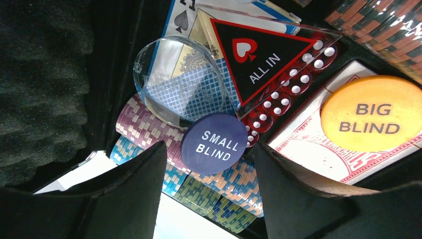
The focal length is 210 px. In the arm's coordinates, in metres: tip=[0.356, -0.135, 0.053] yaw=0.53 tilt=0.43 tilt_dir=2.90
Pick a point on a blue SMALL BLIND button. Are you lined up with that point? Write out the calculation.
Blue SMALL BLIND button: pixel (214, 143)
Spot straight below the gripper: (210, 145)
Error right in the picture: about 0.005 m
Error up in the picture: about 0.008 m
Picture right, in the arm's axes = (cos(yaw), sin(yaw)) = (cos(0.53), sin(0.53)) = (0.863, 0.506)
Picture up, in the arm's axes = (-sin(yaw), cos(yaw)) = (-0.506, 0.863)
Move = error right * picture right + error up * picture up = 0.005 * (0.863, 0.506) + 0.008 * (-0.506, 0.863) = (0.000, 0.009) m
Goal = tip + move = (0.356, -0.135) + (0.000, 0.009) = (0.356, -0.126) m
Distance to move = sqrt(0.000^2 + 0.009^2) = 0.009 m
Lined up (within 0.02 m)? 0.009 < 0.02, so yes
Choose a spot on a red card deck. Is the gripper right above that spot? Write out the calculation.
Red card deck: pixel (308, 149)
Spot straight below the gripper: (210, 145)
Error right in the picture: about 0.065 m
Error up in the picture: about 0.000 m
Picture right, in the arm's axes = (cos(yaw), sin(yaw)) = (cos(0.53), sin(0.53)) = (0.863, 0.506)
Picture up, in the arm's axes = (-sin(yaw), cos(yaw)) = (-0.506, 0.863)
Move = error right * picture right + error up * picture up = 0.065 * (0.863, 0.506) + 0.000 * (-0.506, 0.863) = (0.056, 0.033) m
Goal = tip + move = (0.356, -0.135) + (0.056, 0.033) = (0.412, -0.102) m
Distance to move = sqrt(0.056^2 + 0.033^2) = 0.065 m
Lined up (within 0.02 m)? 0.065 >= 0.02, so no
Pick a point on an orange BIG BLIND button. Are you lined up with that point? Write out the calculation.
Orange BIG BLIND button: pixel (371, 119)
Spot straight below the gripper: (210, 145)
Error right in the picture: about 0.091 m
Error up in the picture: about 0.033 m
Picture right, in the arm's axes = (cos(yaw), sin(yaw)) = (cos(0.53), sin(0.53)) = (0.863, 0.506)
Picture up, in the arm's axes = (-sin(yaw), cos(yaw)) = (-0.506, 0.863)
Move = error right * picture right + error up * picture up = 0.091 * (0.863, 0.506) + 0.033 * (-0.506, 0.863) = (0.062, 0.075) m
Goal = tip + move = (0.356, -0.135) + (0.062, 0.075) = (0.418, -0.060) m
Distance to move = sqrt(0.062^2 + 0.075^2) = 0.097 m
Lined up (within 0.02 m)? 0.097 >= 0.02, so no
